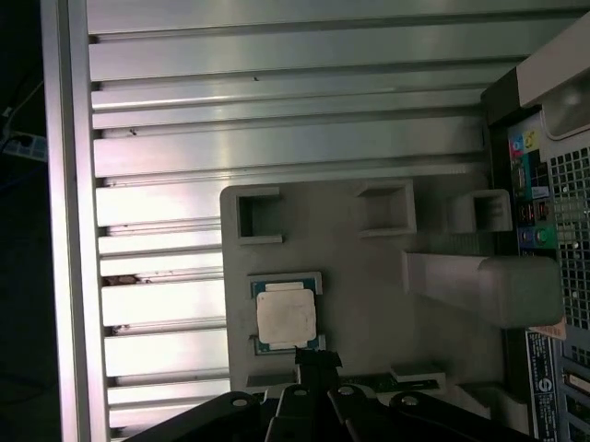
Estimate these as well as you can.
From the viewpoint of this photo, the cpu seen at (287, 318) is 27.0 centimeters away.
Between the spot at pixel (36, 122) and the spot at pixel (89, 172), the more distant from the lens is the spot at pixel (36, 122).
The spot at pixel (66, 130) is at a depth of 29.2 centimeters.
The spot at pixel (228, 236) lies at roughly 28.6 centimeters from the camera.
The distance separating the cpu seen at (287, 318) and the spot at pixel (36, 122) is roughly 118.2 centimeters.
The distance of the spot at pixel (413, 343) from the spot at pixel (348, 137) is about 17.2 centimeters.
